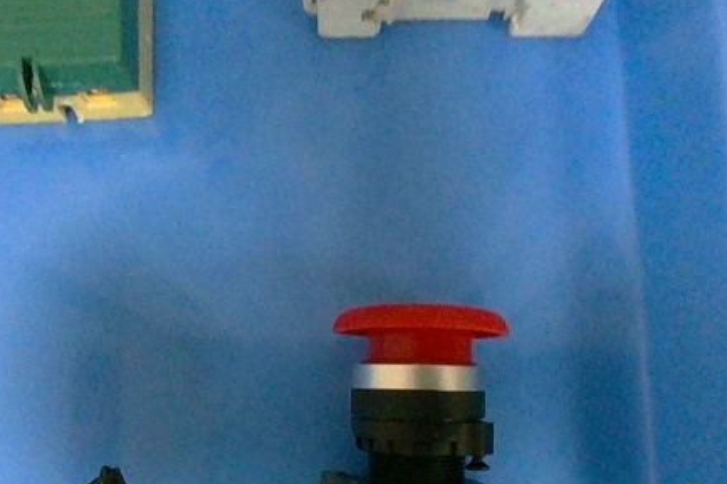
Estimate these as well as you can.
Is the direct distance between the green-and-cream switch block at <44, 21> and the gripper's fingertips over 22 cm?
No
Would the fingertips undershoot the tray at <212, 345> if the gripper advanced 4 cm?
Yes
Imagine someone sliding the green-and-cream switch block at <44, 21> over to the tray at <212, 345>. Right or left, in the image?
right
As seen in the frame, should the green-and-cream switch block at <44, 21> be carried up or down to reach the tray at <212, 345>?
down
